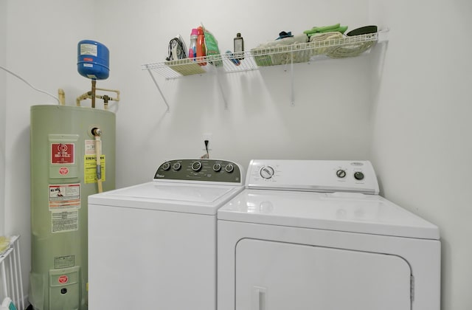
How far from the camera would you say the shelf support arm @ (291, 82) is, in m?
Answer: 1.47 meters.
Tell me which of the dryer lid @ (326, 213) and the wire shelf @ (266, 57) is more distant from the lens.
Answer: The wire shelf.
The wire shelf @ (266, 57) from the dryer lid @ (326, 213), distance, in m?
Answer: 0.98 meters.
